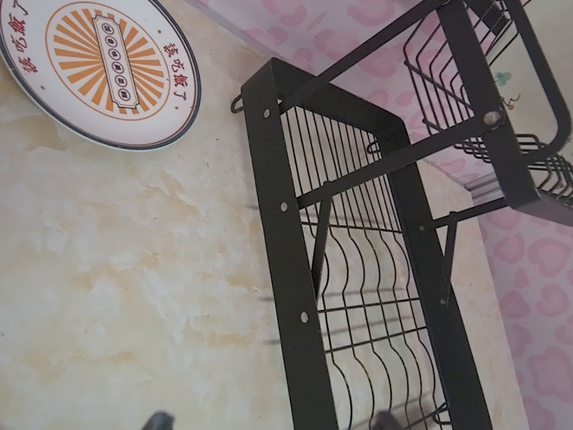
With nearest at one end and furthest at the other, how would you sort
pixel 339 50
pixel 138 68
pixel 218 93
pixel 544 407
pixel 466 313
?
pixel 138 68
pixel 218 93
pixel 339 50
pixel 466 313
pixel 544 407

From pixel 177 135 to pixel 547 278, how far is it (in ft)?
2.636

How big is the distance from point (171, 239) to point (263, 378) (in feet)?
0.476

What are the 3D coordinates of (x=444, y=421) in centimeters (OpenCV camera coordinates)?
(20.2, 24.7, 54.0)

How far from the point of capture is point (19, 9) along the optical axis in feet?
1.003

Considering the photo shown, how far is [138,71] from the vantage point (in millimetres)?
374

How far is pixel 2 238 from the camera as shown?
26.0 centimetres

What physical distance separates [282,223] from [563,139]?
22.0 centimetres

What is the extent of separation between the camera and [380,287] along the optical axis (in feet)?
1.792

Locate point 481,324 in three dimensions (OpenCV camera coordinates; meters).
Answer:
(0.347, 0.183, 0.748)

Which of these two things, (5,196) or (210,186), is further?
(210,186)

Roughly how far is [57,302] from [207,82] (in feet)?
0.877

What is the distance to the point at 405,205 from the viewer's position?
593 millimetres

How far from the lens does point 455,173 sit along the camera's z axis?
2.978 ft

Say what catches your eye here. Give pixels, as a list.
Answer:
- black wire two-tier dish rack (282, 243)

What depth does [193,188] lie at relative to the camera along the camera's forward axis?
1.260 ft

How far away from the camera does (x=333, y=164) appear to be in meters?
0.551

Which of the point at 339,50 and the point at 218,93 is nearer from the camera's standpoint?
the point at 218,93
